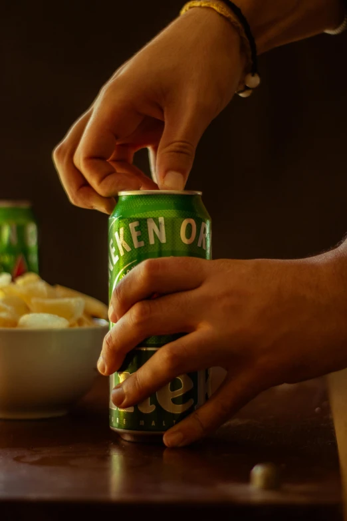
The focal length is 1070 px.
Which of the two, the can lid located at <159, 192> or the green beer can located at <130, 248>, is bigger when measured along its longest axis?
green beer can
In this image, is the green beer can located at <130, 248> narrower than 6.5 inches? Reply YES or NO.
YES
